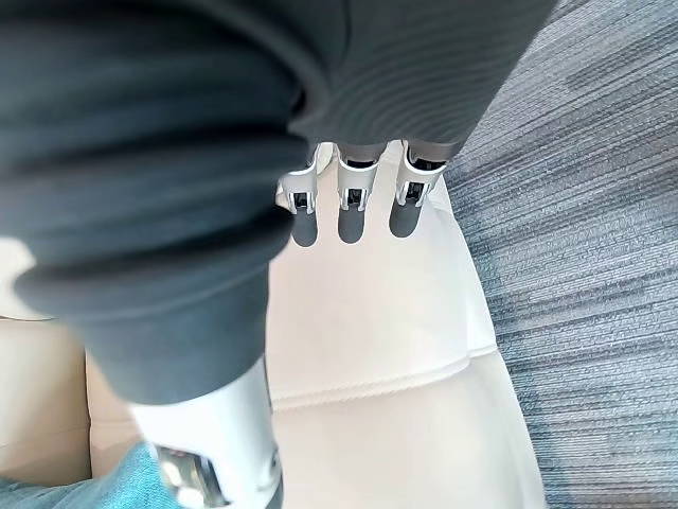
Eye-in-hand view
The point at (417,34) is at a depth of 5 centimeters.
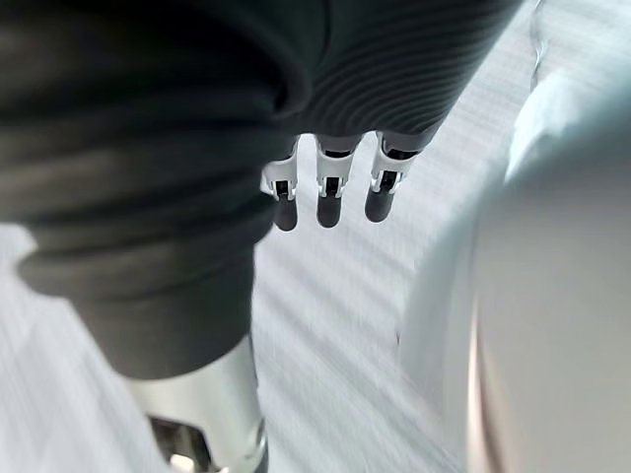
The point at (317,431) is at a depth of 52 centimeters.
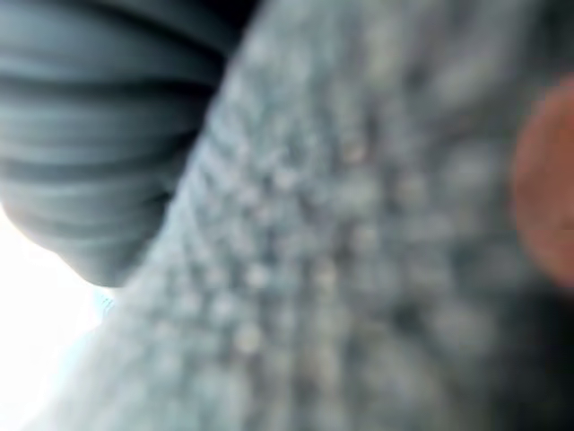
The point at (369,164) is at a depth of 7 centimeters.
